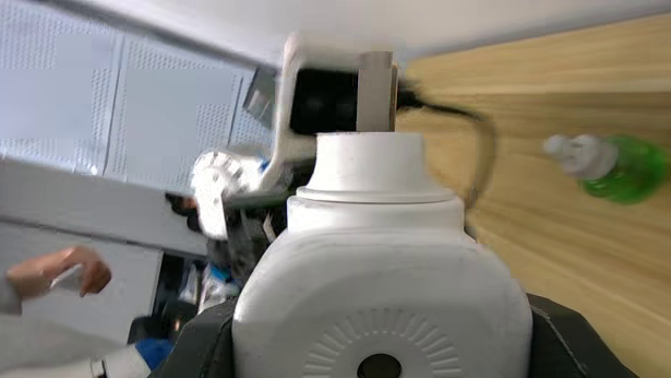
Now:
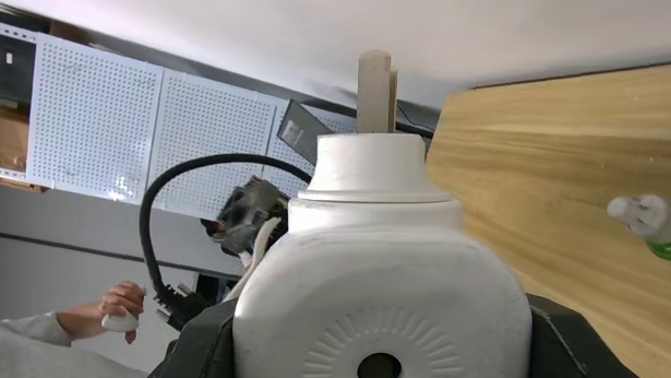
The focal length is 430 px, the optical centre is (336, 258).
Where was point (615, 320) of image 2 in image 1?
[556, 262]
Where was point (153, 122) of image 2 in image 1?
[112, 90]
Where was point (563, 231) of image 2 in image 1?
[512, 184]
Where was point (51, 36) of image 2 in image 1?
out of view
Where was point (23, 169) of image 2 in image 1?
out of view
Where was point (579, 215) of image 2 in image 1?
[527, 168]
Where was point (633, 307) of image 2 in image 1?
[571, 249]
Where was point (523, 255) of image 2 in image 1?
[476, 209]
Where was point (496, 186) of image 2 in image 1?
[453, 146]
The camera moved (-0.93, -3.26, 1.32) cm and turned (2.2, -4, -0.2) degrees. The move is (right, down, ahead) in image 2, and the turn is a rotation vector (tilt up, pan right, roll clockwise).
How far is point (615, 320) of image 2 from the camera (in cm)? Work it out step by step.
Match in image 1: (556, 262)
Lens distortion: small
Corrected for the turn = (556, 262) rotated by (-2.2, 4, 0.2) degrees = (596, 280)
Parallax in y = 280 − 320 = -40 px
Pixels from centre = 280 − 258 = 22 px
Depth = (focal length × move down − pixels from centre × move ahead) / parallax = (430 × (-3.26) − 22 × 1.32) / (-40) = (-1401.8 − 29.04) / (-40) = -1430.84 / (-40) = 35.8 cm
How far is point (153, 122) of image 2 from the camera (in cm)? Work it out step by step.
Match in image 1: (112, 90)
Lens distortion: small
Corrected for the turn = (112, 90) rotated by (-2.2, 4, 0.2) degrees = (152, 113)
Parallax in y = 113 − 122 = -9 px, too small to triangulate
Estimated depth ≈ 123.1 cm
